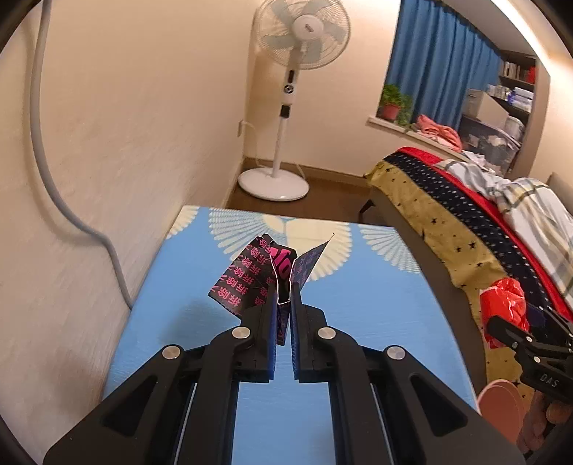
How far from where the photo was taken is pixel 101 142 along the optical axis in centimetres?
13.7

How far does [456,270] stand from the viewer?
486 mm

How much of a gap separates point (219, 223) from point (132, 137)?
0.22 meters

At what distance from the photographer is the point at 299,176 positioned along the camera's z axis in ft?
4.42

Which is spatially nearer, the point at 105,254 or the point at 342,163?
the point at 105,254

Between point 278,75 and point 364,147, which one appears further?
point 364,147

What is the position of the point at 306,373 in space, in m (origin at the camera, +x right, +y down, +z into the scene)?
(0.007, 0.045, 0.061)

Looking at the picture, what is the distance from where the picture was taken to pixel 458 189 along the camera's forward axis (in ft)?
1.80

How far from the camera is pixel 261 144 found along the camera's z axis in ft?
4.32

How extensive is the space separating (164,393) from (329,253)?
355 millimetres

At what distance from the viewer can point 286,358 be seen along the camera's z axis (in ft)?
0.75

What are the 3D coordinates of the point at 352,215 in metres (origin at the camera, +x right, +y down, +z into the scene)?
(0.361, -0.095, 1.197)

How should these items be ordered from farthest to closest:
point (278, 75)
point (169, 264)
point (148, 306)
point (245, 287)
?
point (278, 75), point (169, 264), point (148, 306), point (245, 287)

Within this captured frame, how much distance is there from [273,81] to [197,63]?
3.169 feet

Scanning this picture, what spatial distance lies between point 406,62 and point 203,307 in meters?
2.35

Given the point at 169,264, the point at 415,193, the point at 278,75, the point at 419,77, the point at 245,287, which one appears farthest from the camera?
the point at 419,77

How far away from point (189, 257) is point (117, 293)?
12.9 cm

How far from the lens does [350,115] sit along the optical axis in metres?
1.22

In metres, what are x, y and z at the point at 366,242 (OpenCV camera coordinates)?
(0.156, 0.019, 0.422)

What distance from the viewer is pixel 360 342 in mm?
255

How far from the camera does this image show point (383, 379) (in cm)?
5.6

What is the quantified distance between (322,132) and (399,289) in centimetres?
118.9

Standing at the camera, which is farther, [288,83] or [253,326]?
[288,83]
